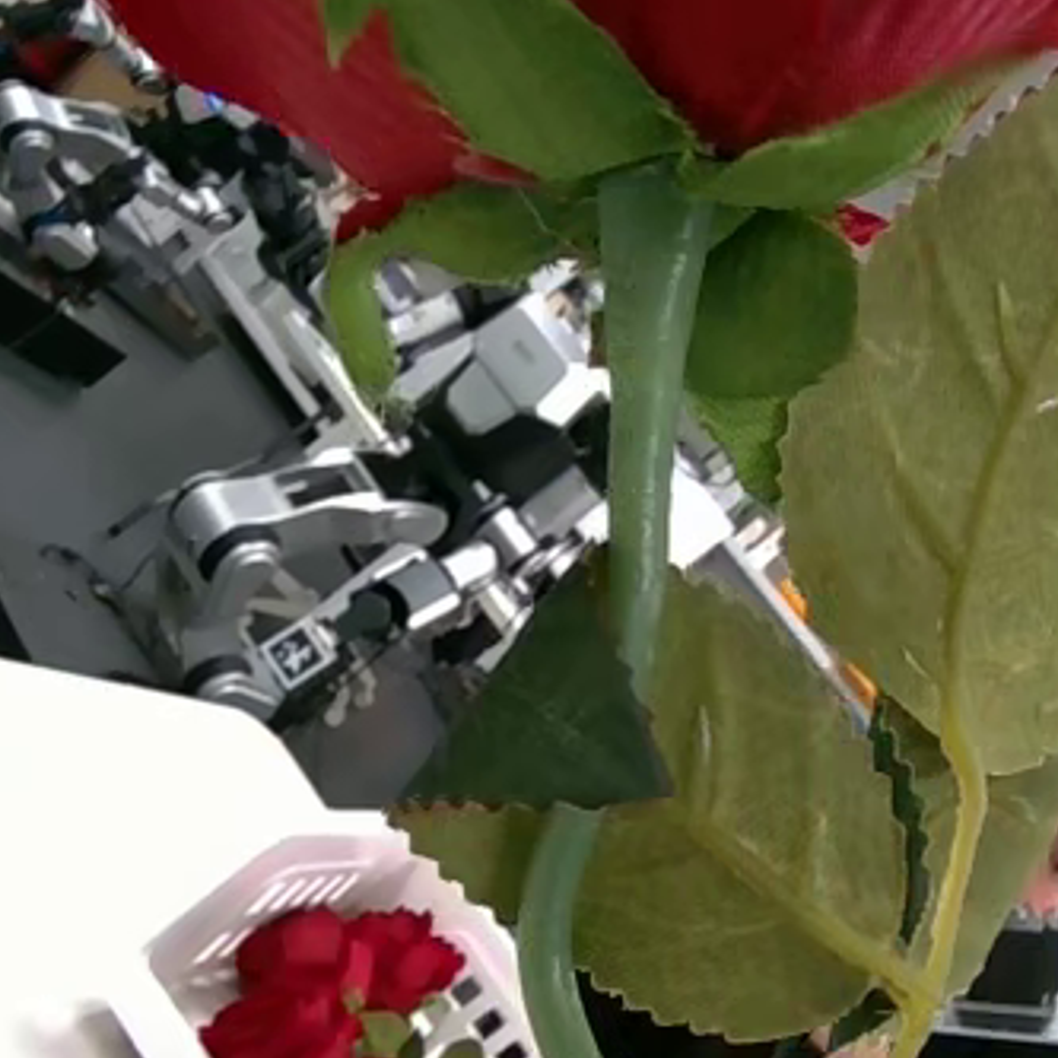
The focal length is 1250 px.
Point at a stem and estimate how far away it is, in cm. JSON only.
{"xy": [652, 239], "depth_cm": 9.1}
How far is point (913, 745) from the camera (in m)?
0.113
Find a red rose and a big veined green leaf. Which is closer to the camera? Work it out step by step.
Red rose: pixel (408, 961), depth ≈ 71.2 cm
Big veined green leaf: pixel (1034, 411), depth ≈ 10.1 cm
Comparison: 10.1 < 71.2
Closer: big veined green leaf
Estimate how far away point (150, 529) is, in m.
3.491
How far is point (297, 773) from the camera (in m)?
1.013
